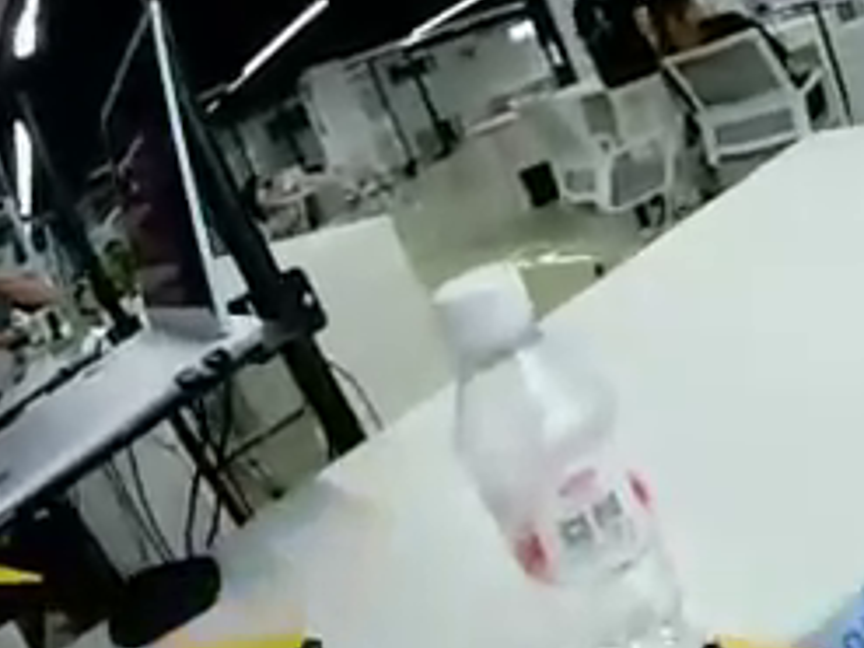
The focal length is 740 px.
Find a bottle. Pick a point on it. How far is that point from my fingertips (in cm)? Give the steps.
Where the fingertips would meet: pixel (565, 624), depth ≈ 12.8 cm
Bottle: pixel (533, 415), depth ≈ 24.9 cm
Ahead = object depth − fingertip depth = 24.9 − 12.8 = 12.1 cm
Right of the fingertips ≈ -0.1 cm
Down from the fingertips ≈ -2.4 cm
Total distance = √(ahead² + right² + down²) = √(12.1² + (-0.1)² + (-2.4)²) = 12.3 cm
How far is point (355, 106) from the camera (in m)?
5.110
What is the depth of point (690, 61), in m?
2.720
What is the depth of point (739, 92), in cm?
275.3
